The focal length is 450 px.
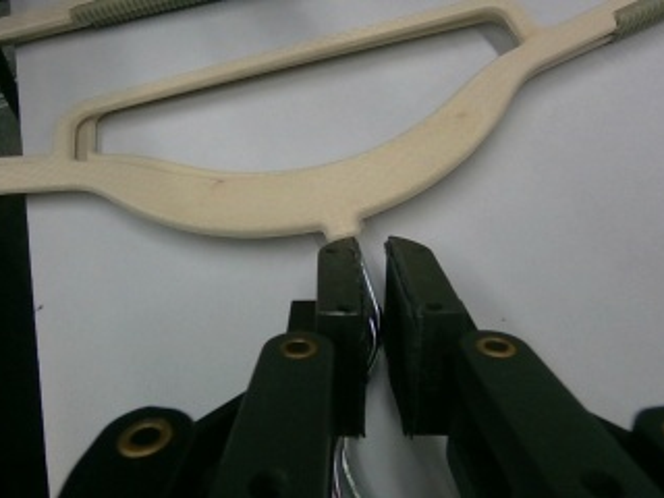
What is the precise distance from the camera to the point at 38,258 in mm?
127

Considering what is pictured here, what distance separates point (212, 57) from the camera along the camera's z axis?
162 mm

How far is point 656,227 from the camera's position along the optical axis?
0.377ft

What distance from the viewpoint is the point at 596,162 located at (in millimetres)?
126

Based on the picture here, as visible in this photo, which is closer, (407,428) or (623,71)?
(407,428)

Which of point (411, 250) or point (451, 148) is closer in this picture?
point (411, 250)

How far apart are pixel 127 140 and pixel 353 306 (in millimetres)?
110

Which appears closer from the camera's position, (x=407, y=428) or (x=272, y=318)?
(x=407, y=428)

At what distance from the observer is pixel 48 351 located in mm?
113

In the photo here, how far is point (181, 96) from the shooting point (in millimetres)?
153

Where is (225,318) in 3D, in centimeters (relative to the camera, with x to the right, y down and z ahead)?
(-2.7, 1.7, 11.3)

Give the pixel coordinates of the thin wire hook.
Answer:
[374, 320]

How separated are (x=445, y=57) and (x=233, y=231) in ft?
0.30

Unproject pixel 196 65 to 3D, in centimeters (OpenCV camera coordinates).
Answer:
(-4.8, -6.5, 16.0)

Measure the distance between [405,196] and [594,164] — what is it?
0.06 metres

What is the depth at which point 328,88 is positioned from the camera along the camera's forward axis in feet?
0.49

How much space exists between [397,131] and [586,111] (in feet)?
0.19

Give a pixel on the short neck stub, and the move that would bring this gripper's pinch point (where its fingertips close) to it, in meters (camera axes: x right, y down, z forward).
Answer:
(341, 220), offset (-0.007, -0.013, -0.001)

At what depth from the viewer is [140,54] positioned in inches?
6.53
